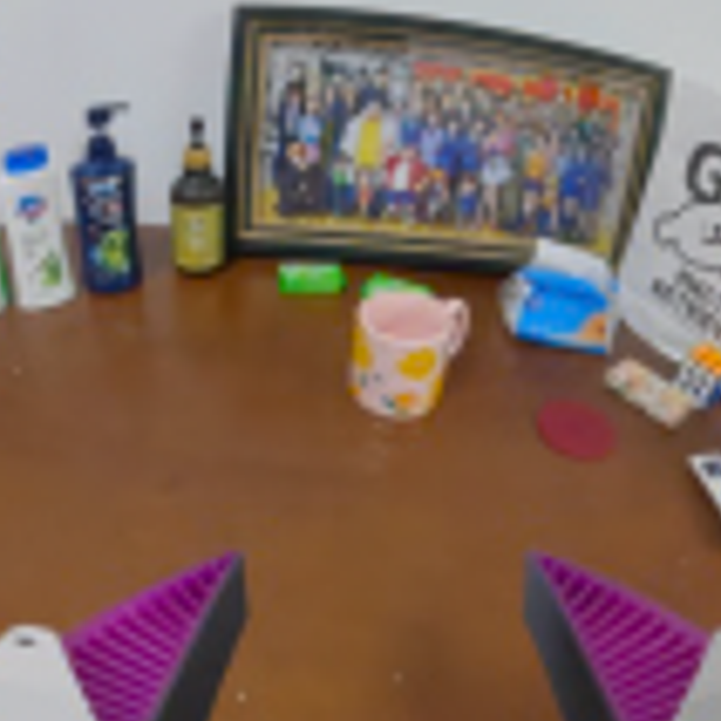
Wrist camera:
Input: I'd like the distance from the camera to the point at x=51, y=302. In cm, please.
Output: 69.1 centimeters.
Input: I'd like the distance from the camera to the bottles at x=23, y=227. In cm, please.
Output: 61.7 centimeters.
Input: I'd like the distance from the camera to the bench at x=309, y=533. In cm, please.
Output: 47.7 centimeters.
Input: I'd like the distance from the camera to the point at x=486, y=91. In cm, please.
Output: 74.3 centimeters.
